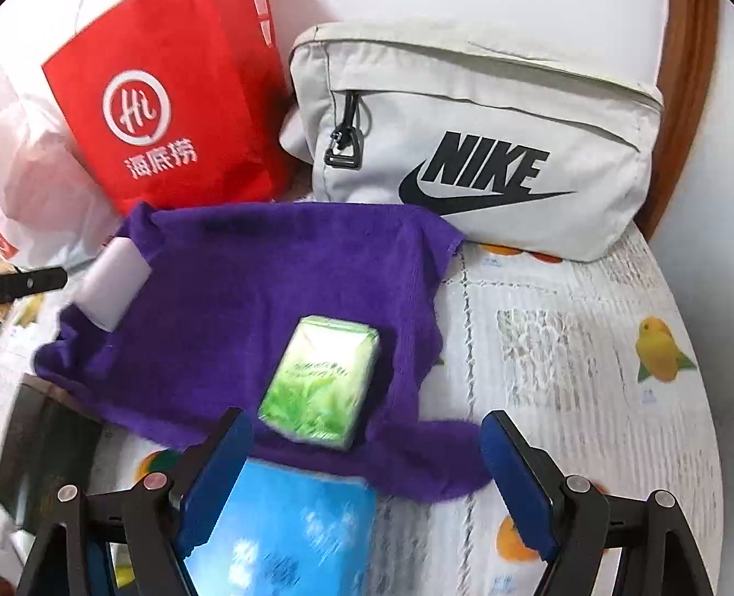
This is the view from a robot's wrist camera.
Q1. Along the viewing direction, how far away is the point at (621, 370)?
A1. 19.9 cm

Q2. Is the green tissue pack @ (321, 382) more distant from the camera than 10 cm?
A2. yes

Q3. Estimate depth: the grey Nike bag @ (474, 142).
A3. 21.9 cm

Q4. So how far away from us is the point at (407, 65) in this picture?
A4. 20.6 cm

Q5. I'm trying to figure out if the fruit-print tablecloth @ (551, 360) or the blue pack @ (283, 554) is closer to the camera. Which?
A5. the blue pack

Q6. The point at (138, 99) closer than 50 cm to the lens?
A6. yes

